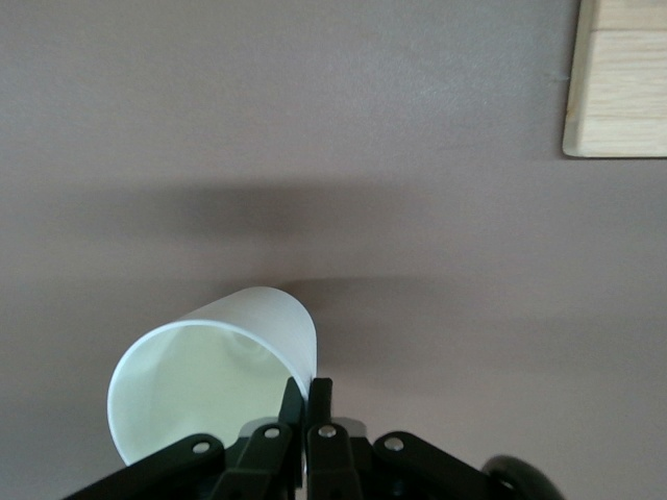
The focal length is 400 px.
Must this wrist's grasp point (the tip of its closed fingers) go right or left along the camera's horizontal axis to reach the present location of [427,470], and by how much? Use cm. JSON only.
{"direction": "right", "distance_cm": 3.3}

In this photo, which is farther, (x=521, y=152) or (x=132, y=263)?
(x=132, y=263)

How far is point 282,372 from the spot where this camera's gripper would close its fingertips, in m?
0.065

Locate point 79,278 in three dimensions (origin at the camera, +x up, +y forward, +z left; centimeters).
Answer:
(-1.5, 22.9, 14.7)

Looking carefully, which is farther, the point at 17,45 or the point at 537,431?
the point at 537,431

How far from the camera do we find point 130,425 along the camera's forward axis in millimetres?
150

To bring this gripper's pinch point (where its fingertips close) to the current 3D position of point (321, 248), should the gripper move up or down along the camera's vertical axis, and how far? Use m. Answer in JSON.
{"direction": "up", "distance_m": 0.062}

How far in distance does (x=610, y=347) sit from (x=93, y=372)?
0.306 metres

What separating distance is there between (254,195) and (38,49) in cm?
12.8

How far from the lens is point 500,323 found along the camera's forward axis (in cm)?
22.7

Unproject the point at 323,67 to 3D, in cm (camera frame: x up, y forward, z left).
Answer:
(9.0, 19.7, 0.6)

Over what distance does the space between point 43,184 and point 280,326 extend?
6.31 inches

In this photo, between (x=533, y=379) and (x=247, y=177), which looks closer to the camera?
(x=247, y=177)

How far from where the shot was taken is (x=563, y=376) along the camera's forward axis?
0.768ft

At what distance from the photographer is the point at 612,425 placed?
0.241m

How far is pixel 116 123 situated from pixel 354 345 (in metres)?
0.175

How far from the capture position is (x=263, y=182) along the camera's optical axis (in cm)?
21.2

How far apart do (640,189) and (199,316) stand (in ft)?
0.728

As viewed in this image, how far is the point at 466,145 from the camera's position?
0.204 m

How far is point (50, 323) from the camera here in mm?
237

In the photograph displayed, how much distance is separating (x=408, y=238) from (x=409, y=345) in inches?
2.50

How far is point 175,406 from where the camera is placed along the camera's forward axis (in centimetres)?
17.3

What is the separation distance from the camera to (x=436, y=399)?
0.241 meters

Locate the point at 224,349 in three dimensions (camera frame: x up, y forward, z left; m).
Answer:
(-0.053, 0.218, 0.060)

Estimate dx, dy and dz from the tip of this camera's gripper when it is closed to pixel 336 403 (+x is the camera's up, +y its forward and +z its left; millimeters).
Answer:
(-32, 80, -11)
